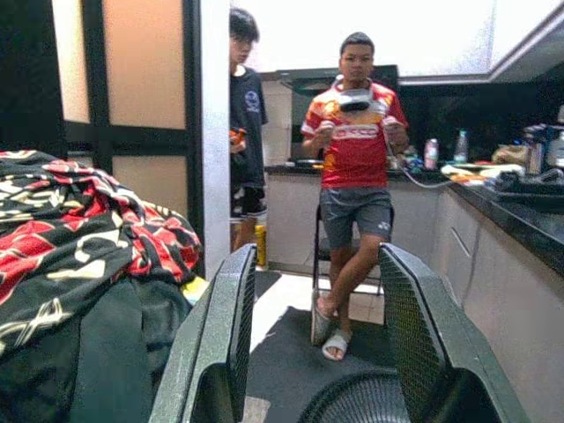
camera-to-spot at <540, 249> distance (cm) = 61
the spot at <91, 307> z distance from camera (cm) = 30
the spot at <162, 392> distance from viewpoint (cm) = 7
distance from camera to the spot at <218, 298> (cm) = 8
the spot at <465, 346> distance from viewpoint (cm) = 7
